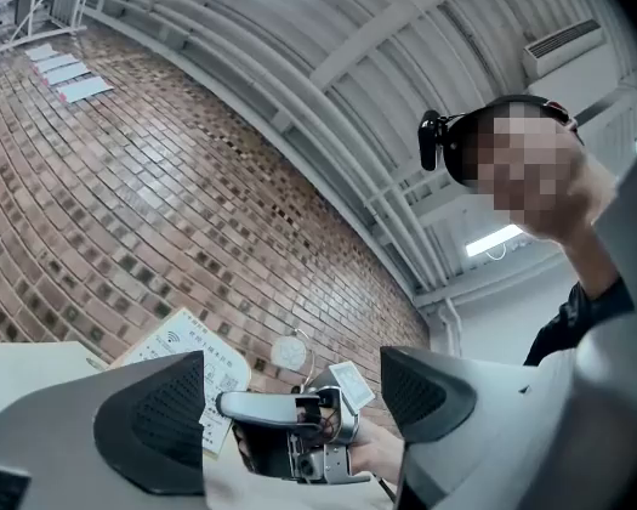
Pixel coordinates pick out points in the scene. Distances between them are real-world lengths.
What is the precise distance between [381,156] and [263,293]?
1.832 m

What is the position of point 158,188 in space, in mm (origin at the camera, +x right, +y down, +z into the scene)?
(-642, -277, 555)

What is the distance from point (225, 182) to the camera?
32.85 inches

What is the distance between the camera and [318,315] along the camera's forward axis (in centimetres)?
98.4

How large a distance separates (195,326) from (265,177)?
3.628 feet

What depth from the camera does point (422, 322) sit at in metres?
2.652

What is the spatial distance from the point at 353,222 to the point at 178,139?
1.567 metres

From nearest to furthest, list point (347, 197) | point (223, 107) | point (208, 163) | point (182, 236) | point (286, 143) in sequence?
point (182, 236) → point (208, 163) → point (223, 107) → point (286, 143) → point (347, 197)

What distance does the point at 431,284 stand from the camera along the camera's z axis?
2.408m

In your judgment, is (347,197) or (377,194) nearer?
(377,194)

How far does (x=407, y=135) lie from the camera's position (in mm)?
1591

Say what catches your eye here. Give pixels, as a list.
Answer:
- card stand (180,350)

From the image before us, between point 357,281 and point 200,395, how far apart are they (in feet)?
4.756

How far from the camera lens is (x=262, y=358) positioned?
65.0cm

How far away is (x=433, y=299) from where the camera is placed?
238.3cm

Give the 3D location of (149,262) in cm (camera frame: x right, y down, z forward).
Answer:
(-56.1, 2.5, 46.3)

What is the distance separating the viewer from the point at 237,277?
707mm
